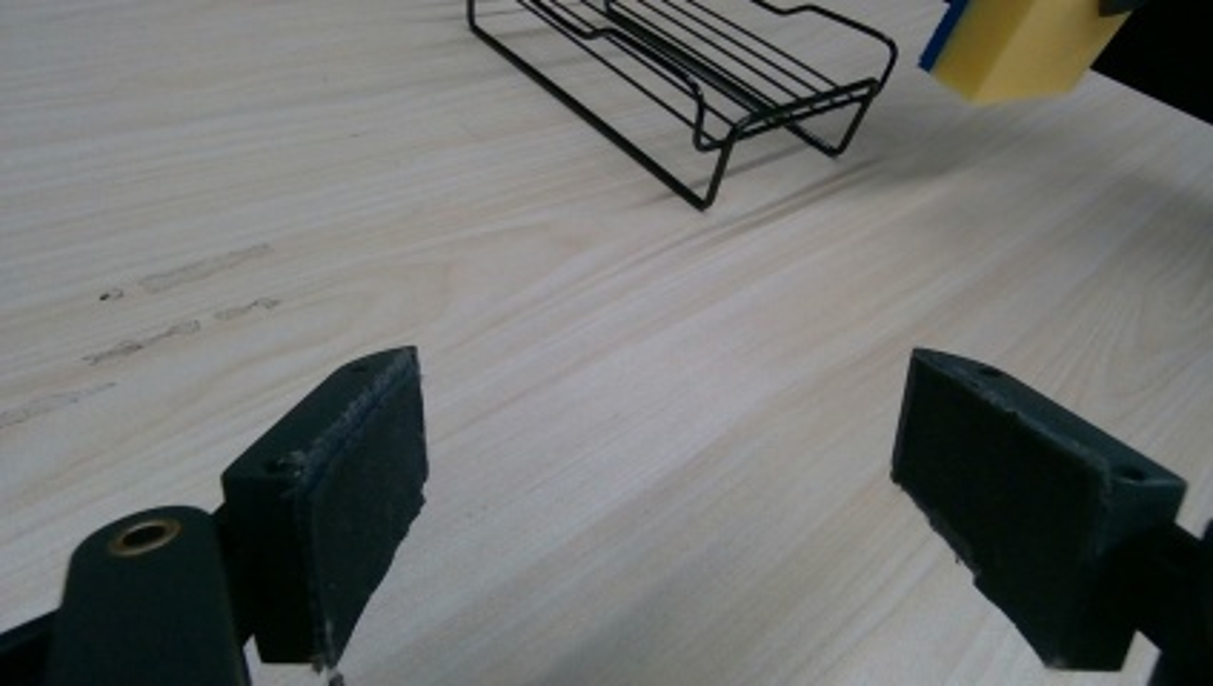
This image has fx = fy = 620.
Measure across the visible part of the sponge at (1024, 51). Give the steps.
Actual size ≈ 7.6 cm
Endpoints: (925, 51), (1099, 51)
Apparent size = 1099 - 925 = 174 px
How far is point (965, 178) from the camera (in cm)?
34.5
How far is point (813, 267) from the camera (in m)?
0.267
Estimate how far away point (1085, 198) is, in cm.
35.5
